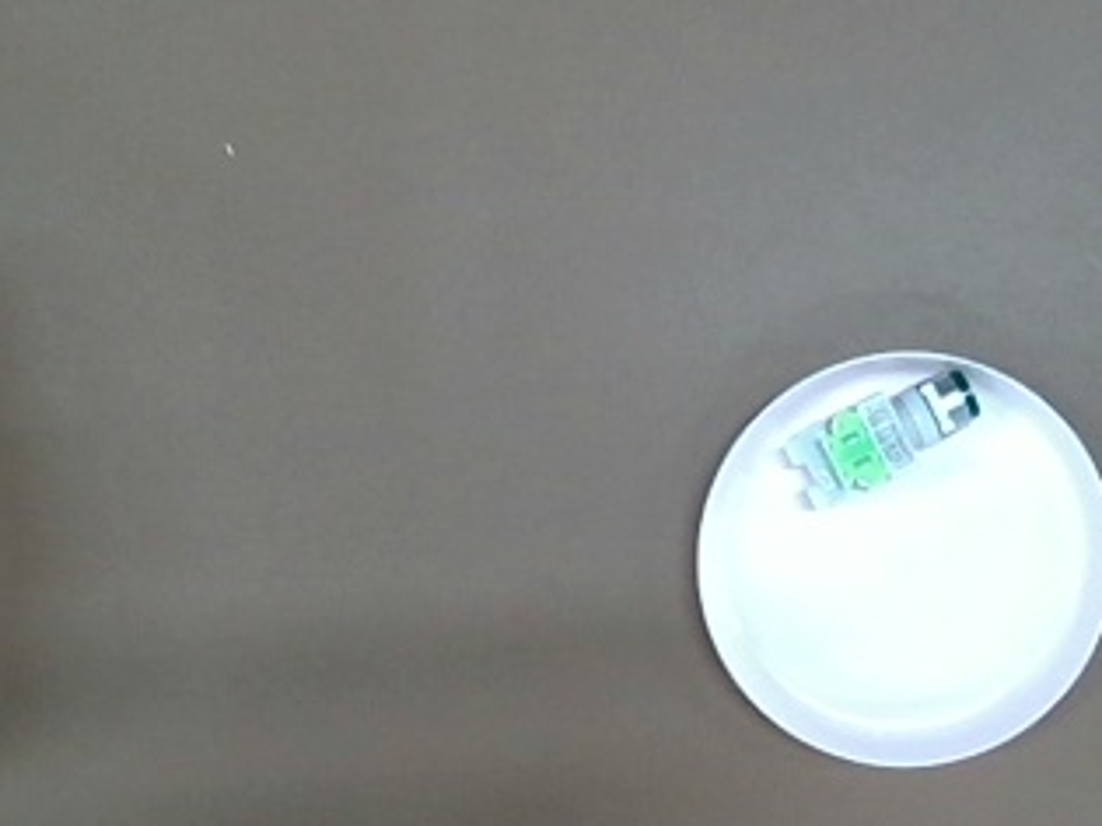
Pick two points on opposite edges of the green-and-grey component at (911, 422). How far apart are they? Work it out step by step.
True size ≈ 7.9 cm
Edge pixels: (806, 475), (972, 392)
Size in pixels = √((972 - 806)² + (475 - 392)²) = 186 px
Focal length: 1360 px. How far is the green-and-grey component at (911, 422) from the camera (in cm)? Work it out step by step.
Depth = focal length × true size / size in pixels = 1360 × 7.9 / 186 = 57.8 cm
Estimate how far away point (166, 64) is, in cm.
59.9
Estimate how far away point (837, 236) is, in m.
0.601
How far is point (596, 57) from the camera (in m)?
0.596
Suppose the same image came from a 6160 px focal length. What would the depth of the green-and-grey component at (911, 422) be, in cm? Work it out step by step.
Depth = focal length × true size / size in pixels = 6160 × 7.9 / 186 = 261.6 cm
